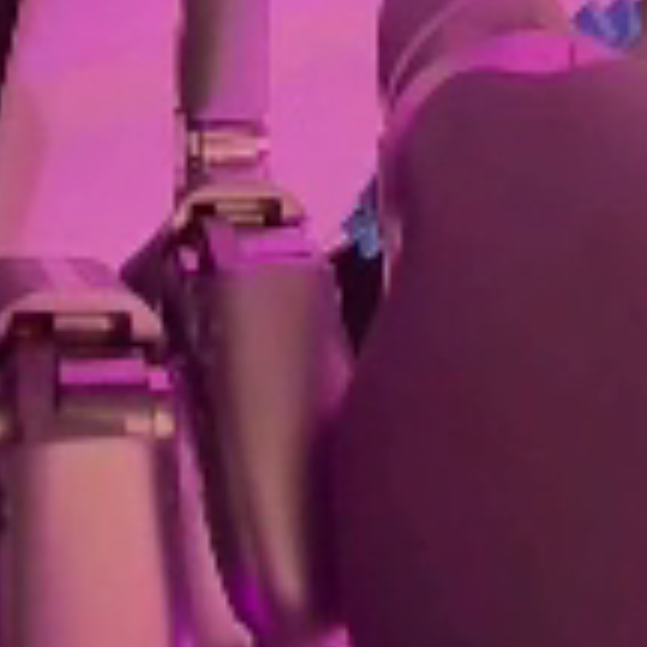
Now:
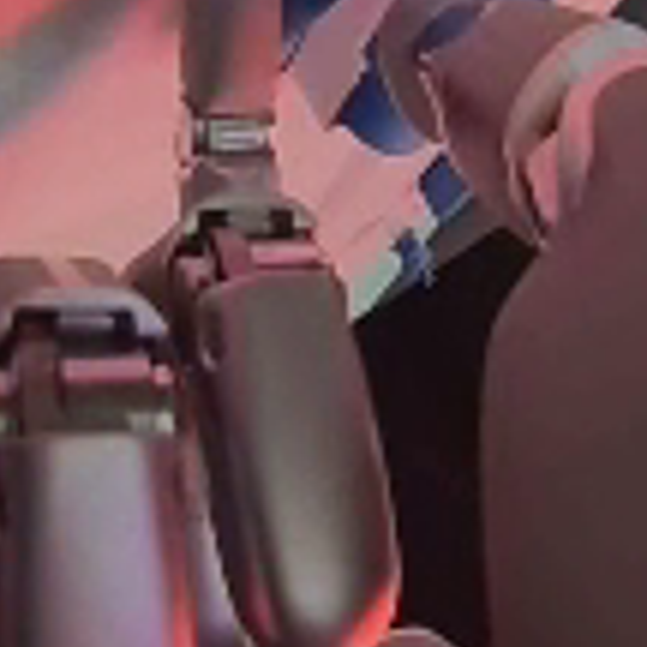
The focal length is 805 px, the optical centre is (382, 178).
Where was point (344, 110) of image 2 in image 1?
out of view
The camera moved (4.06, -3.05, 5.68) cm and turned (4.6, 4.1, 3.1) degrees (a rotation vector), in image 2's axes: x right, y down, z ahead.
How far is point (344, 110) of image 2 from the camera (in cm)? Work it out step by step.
In image 1: out of view, so can't triangulate
Depth ≈ 17.3 cm
